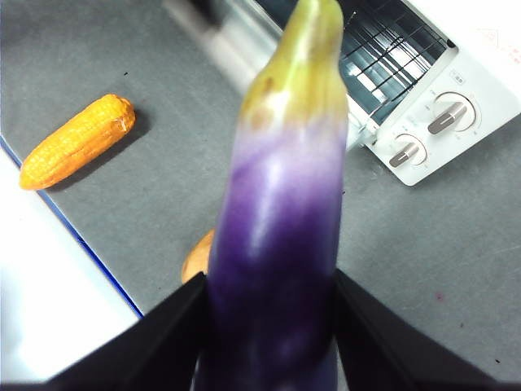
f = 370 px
**which one is more distant the eggplant or the corn cob near (93,130)
Reply in plain English.**
It's the corn cob.

